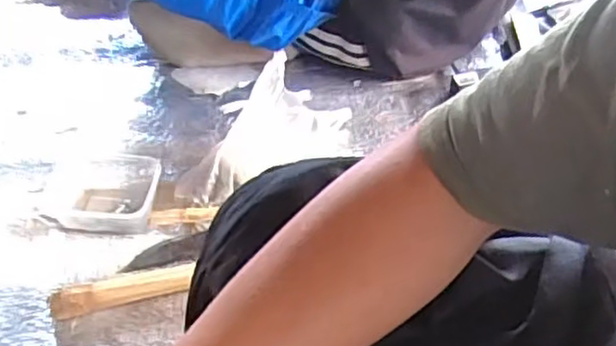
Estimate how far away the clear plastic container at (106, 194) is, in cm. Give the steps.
Edge pixels: (43, 193), (156, 193)
Real size ≈ 12.3 cm
Size in the image = 156 − 43 = 113 px
Focal length ≈ 660 px
Distance from the camera = focal length × real size ÷ size in the image = 660 × 12.3 ÷ 113 = 71.8 cm
